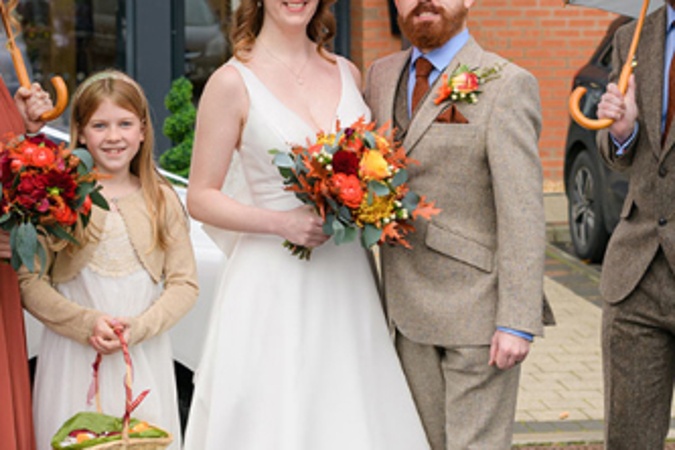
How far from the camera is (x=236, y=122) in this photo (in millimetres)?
4288

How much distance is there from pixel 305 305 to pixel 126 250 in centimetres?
62

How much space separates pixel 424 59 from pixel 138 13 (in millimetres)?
8438

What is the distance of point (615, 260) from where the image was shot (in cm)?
474

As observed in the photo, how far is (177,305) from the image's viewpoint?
179 inches

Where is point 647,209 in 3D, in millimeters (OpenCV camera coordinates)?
(966, -48, 4639)

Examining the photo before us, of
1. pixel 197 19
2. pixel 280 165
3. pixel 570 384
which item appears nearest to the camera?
pixel 280 165

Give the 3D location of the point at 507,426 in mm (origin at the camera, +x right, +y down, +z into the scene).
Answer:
(487, 575, 4302)

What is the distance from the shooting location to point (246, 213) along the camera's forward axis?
422cm

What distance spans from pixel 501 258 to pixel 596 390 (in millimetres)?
4280

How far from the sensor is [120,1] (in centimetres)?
1263

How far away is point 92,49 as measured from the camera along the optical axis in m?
12.7

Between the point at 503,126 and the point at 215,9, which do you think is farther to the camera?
the point at 215,9

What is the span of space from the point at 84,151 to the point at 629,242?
171 cm

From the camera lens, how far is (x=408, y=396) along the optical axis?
4.37 meters

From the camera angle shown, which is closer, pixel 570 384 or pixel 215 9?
pixel 570 384

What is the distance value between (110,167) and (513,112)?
125cm

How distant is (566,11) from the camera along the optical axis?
13494 mm

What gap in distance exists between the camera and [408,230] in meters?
4.13

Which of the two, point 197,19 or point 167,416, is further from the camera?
point 197,19

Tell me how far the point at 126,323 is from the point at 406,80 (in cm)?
111

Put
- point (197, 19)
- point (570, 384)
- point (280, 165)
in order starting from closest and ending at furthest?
point (280, 165)
point (570, 384)
point (197, 19)

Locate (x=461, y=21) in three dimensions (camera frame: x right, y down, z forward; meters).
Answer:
(0.36, -0.59, 4.30)
